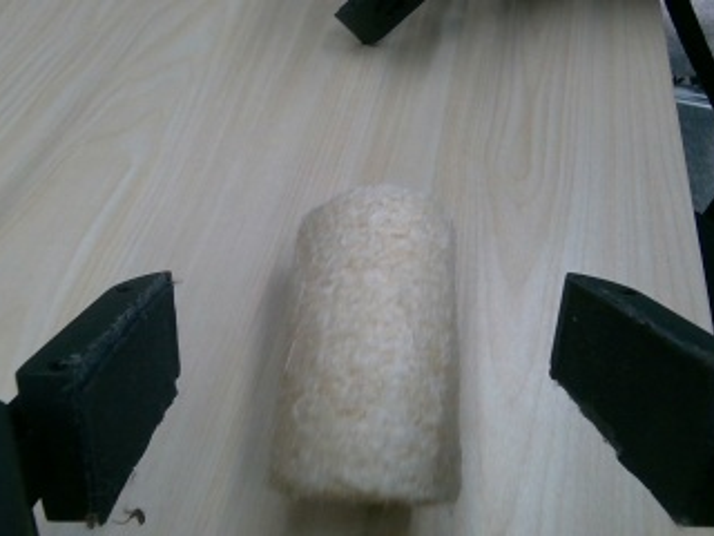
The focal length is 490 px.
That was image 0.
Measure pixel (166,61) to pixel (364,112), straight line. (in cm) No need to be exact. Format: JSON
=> {"value_cm": 10}
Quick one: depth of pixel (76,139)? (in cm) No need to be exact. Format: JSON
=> {"value_cm": 20}
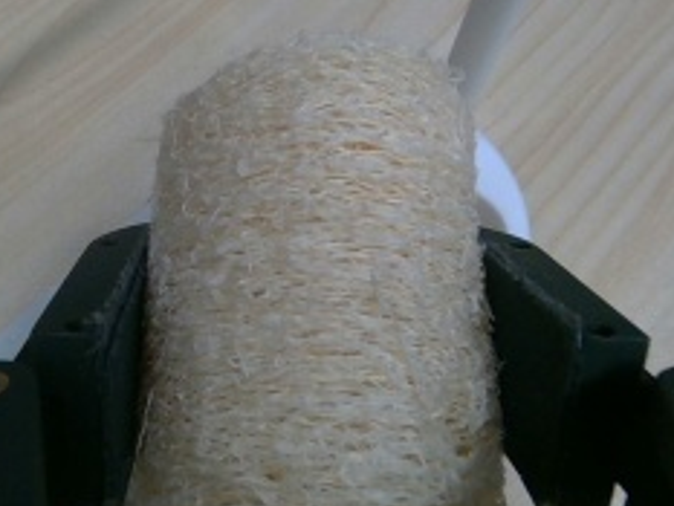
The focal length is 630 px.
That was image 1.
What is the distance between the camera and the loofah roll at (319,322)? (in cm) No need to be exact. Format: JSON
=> {"value_cm": 6}
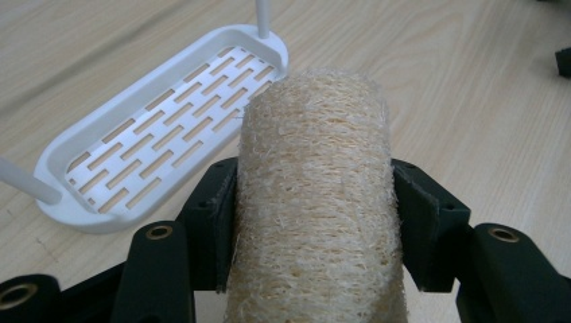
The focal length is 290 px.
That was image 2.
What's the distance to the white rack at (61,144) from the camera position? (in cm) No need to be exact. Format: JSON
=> {"value_cm": 16}
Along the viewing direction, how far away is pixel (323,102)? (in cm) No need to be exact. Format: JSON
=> {"value_cm": 7}
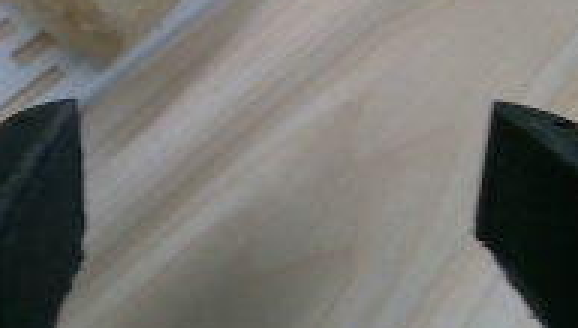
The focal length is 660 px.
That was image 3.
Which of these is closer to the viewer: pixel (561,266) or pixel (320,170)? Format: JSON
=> {"value": "pixel (561,266)"}
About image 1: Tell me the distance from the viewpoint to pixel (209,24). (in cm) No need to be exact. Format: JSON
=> {"value_cm": 16}
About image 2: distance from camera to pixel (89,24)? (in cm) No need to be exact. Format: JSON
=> {"value_cm": 23}
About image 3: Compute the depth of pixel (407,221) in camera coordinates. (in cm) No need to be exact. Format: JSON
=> {"value_cm": 15}
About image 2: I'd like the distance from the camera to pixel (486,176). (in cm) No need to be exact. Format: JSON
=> {"value_cm": 17}
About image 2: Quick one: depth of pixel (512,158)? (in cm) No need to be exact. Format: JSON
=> {"value_cm": 18}
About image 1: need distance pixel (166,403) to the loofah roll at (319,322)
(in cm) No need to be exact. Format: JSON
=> {"value_cm": 2}
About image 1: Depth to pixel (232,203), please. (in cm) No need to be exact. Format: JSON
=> {"value_cm": 7}
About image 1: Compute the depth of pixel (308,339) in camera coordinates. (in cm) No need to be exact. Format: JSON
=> {"value_cm": 6}
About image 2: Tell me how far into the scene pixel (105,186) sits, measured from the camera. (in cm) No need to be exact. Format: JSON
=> {"value_cm": 16}
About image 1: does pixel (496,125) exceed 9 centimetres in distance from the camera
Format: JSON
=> {"value": true}
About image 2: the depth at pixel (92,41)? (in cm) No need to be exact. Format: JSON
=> {"value_cm": 22}
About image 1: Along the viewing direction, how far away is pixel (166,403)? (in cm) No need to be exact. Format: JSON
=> {"value_cm": 6}
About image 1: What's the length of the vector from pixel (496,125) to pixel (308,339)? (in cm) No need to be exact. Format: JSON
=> {"value_cm": 11}
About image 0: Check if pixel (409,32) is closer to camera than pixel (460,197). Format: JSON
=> {"value": false}
